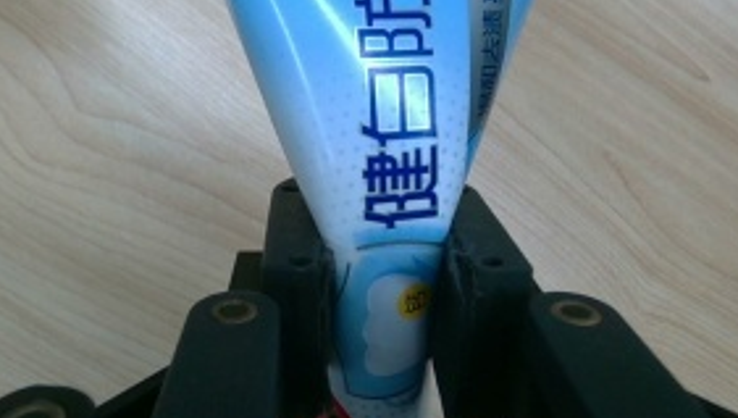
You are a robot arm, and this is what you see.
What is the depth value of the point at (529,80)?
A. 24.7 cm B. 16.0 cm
A
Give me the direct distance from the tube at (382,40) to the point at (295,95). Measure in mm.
13 mm
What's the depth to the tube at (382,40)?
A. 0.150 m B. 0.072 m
B
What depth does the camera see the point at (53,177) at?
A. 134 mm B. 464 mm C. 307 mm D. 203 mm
D
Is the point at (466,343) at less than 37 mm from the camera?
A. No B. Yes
A
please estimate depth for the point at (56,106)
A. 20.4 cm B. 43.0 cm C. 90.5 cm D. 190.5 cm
A
